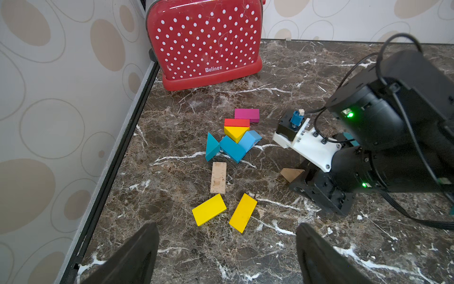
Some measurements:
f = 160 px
**How far would the fingers have to move in a straight line to touch the yellow brick near <211, 207> (cm)? Leave out the unit.**
21.7

